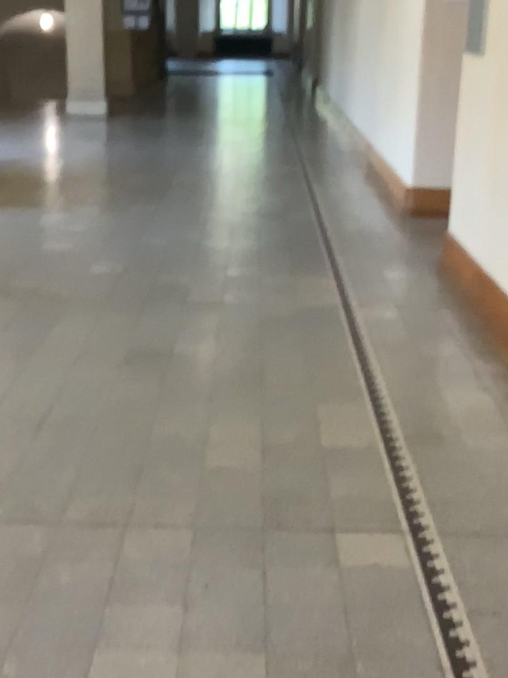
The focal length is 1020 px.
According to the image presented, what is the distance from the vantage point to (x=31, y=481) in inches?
128

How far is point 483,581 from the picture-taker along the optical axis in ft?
9.01

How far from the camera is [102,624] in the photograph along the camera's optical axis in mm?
2511

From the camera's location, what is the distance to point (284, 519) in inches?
120

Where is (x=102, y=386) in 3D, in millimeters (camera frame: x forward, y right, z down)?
(4095, -606, 188)

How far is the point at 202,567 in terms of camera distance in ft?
9.13

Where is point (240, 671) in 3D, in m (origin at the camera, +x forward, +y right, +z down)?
(2.35, -0.03, 0.75)

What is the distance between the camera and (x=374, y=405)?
397cm

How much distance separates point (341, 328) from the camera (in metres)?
4.90

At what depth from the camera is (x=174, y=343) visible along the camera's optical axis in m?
4.65

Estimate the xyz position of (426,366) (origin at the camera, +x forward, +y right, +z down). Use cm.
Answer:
(440, 74, 12)

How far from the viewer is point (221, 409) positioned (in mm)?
3888
